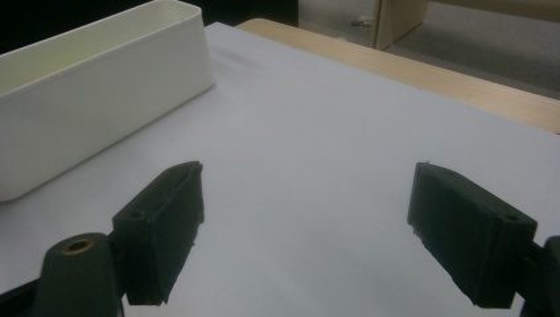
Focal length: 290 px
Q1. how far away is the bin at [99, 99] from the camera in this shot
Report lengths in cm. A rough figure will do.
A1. 28 cm, roughly.

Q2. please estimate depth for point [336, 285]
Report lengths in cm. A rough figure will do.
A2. It's roughly 20 cm from the lens.

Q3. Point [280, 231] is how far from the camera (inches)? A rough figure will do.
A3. I'd say 9 in.

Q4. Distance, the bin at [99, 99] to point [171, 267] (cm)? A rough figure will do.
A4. Estimated: 27 cm.

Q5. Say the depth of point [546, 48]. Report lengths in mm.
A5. 1656 mm from the camera.

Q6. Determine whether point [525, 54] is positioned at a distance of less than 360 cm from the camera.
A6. Yes.

